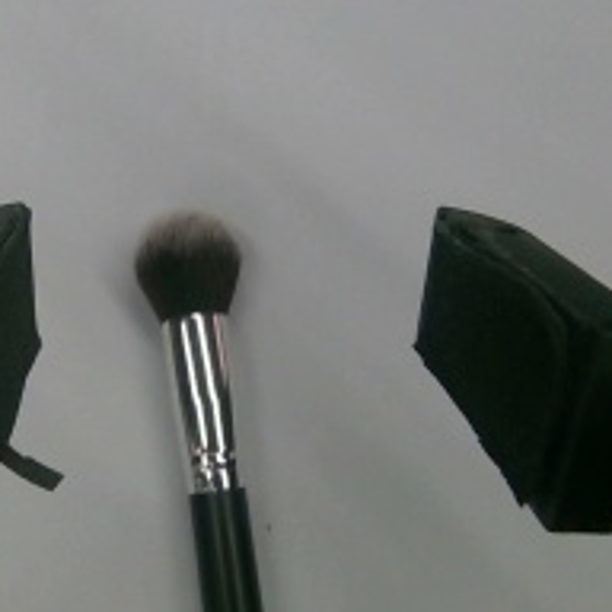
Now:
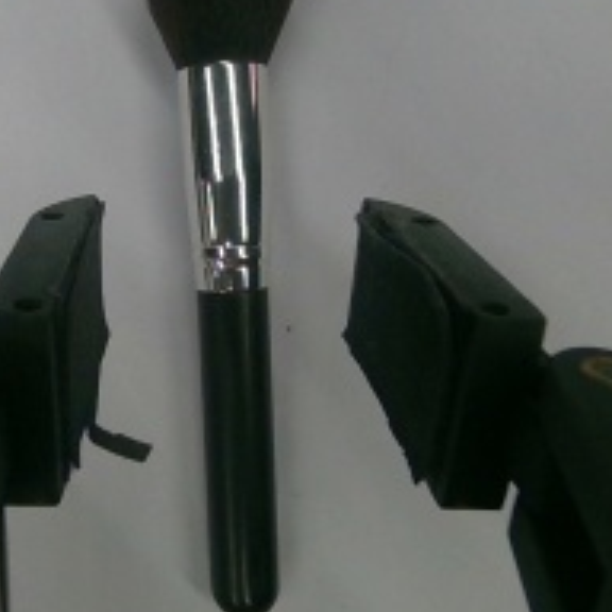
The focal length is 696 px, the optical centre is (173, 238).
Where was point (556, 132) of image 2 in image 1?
hidden
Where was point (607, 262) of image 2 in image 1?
hidden
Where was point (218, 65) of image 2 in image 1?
[190, 317]
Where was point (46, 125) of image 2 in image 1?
[63, 373]
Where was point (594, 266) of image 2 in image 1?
hidden
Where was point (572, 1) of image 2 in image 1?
hidden
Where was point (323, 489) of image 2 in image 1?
out of view
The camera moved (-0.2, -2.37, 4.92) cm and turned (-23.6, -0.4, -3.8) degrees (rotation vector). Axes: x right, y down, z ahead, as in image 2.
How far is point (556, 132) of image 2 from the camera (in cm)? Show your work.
In image 1: hidden, so can't triangulate
Depth by eye ≈ 17.1 cm
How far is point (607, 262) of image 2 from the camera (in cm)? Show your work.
In image 1: hidden, so can't triangulate
Depth by eye ≈ 17.2 cm
